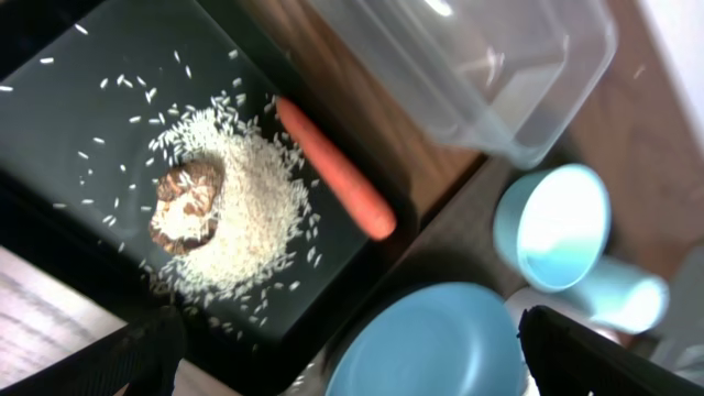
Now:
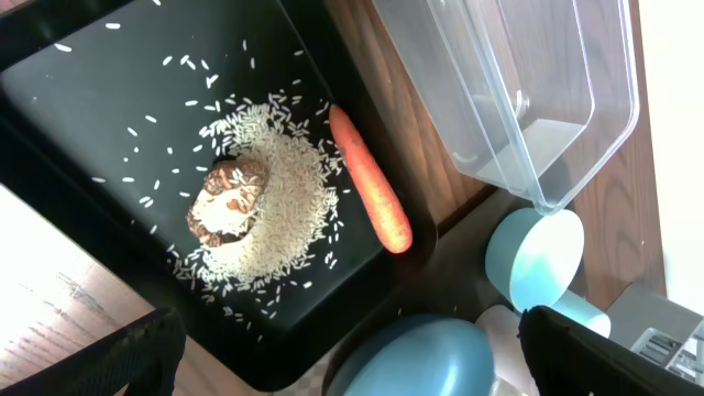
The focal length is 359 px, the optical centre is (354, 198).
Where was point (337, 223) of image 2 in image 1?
[312, 217]
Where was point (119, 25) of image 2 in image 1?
[52, 59]
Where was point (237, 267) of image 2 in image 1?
[213, 275]
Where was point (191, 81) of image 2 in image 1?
[131, 99]
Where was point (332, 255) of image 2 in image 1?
[315, 251]
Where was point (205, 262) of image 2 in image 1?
[180, 273]
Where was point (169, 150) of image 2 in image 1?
[122, 167]
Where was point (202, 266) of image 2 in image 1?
[178, 278]
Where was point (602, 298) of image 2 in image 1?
[658, 264]
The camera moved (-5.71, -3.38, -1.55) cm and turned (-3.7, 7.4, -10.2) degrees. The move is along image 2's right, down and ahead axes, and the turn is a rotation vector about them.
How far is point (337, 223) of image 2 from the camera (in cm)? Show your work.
Match in image 1: (312, 217)
Lens distortion: small
With the camera's turn undone = (312, 217) rotated by (3.7, -7.4, 10.2) degrees = (264, 182)
Shift in x = 264 − 337 = -73 px
Pixels from centre = 264 − 354 = -90 px
Depth = (focal length × move right − pixels from centre × move ahead) / shift = (359 × (-5.71) − (-90) × (-1.55)) / (-73) = (-2049.89 − 139.5) / (-73) = -2189.39 / (-73) = 30.0 cm
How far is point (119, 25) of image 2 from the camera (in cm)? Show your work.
Match in image 1: (52, 59)
Lens distortion: small
With the camera's turn undone = (52, 59) rotated by (3.7, -7.4, 10.2) degrees = (-12, -54)
Shift in x = -12 − 119 = -131 px
Pixels from centre = -12 − 354 = -366 px
Depth = (focal length × move right − pixels from centre × move ahead) / shift = (359 × (-5.71) − (-366) × (-1.55)) / (-131) = (-2049.89 − 567.3) / (-131) = -2617.19 / (-131) = 20.0 cm
